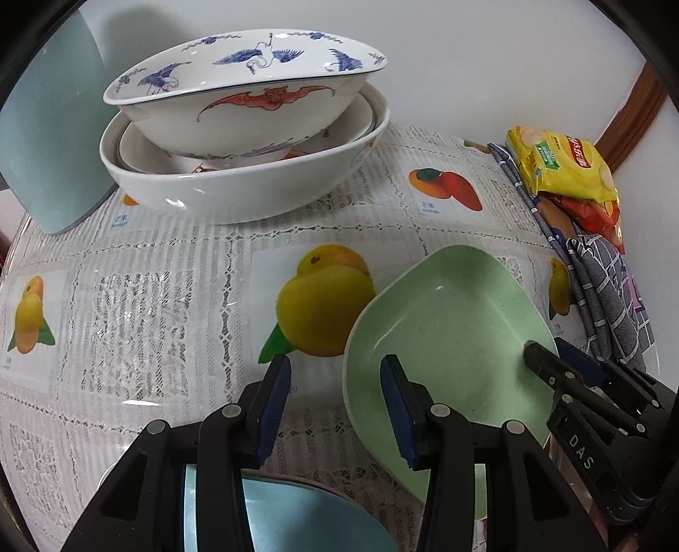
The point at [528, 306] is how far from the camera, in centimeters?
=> 14.1 centimeters
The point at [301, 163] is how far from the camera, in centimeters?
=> 9.7 centimeters
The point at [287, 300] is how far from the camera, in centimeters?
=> 13.5 centimeters
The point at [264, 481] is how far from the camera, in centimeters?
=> 7.3 centimeters
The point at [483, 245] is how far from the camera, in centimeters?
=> 18.8 centimeters
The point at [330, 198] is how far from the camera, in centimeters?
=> 17.7 centimeters
